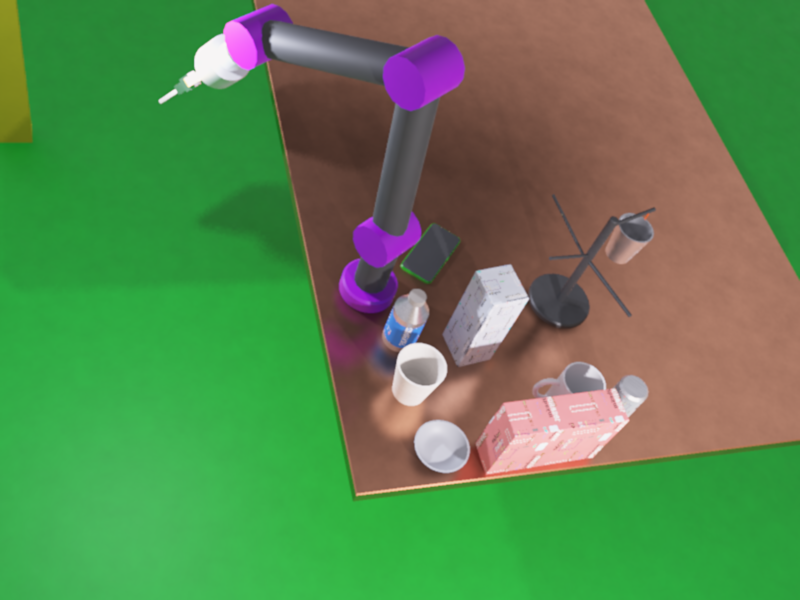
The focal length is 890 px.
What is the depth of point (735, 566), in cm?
251.5
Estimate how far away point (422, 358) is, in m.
1.547
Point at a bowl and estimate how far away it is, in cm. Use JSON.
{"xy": [442, 446], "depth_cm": 152.0}
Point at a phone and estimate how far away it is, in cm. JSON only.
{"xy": [430, 253], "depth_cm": 175.3}
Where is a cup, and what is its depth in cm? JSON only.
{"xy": [628, 239], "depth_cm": 158.8}
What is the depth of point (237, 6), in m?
3.353
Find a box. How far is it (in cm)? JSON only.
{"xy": [550, 430], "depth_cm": 141.9}
